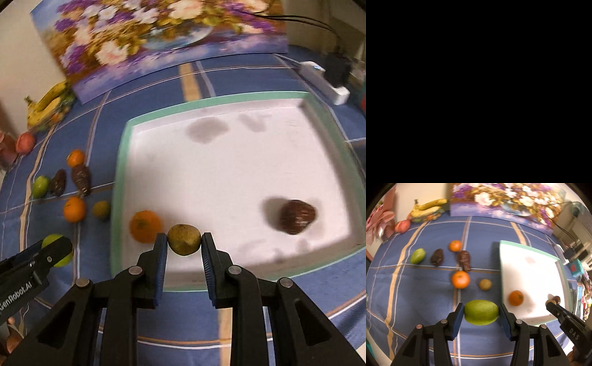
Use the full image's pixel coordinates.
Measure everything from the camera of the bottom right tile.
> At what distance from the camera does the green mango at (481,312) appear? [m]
about 0.104 metres
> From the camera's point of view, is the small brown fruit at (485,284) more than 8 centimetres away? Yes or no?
yes
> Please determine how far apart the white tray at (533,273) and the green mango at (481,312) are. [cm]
about 21.4 centimetres
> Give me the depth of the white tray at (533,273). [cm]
about 23.1 centimetres
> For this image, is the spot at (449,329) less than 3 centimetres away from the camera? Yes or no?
no
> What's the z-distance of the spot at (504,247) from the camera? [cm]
about 24.5 centimetres
